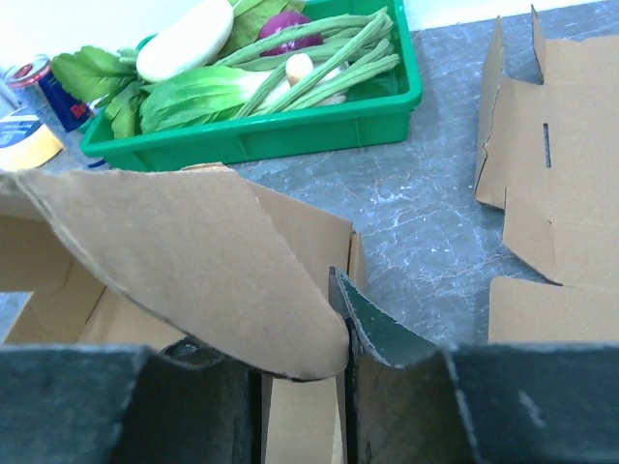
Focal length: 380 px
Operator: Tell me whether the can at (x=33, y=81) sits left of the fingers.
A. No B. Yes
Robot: B. Yes
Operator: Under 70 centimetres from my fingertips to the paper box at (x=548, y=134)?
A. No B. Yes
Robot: B. Yes
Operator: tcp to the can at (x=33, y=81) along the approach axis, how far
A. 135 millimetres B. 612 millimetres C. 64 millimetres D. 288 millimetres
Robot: D. 288 millimetres
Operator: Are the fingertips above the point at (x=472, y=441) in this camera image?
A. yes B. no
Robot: A. yes
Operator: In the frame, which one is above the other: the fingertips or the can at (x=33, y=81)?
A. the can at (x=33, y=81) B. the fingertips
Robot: A. the can at (x=33, y=81)
